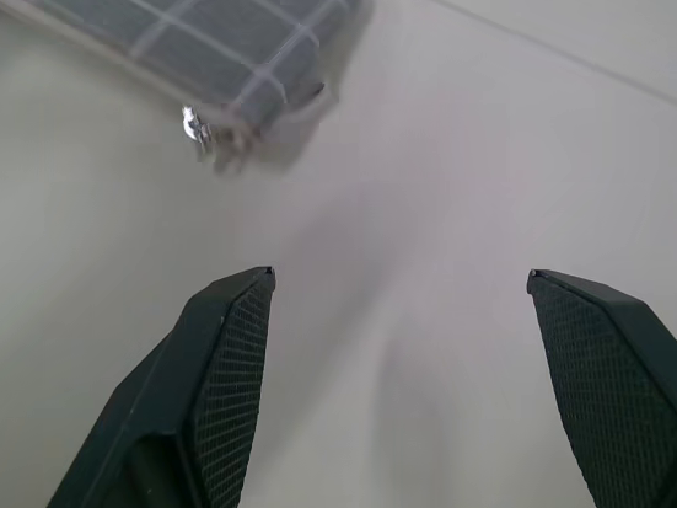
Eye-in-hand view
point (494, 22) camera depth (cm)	25.6
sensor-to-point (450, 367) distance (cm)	15.6
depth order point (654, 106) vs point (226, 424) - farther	point (654, 106)
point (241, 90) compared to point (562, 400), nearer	point (562, 400)
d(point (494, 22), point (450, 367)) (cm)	19.6
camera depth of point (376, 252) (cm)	17.6
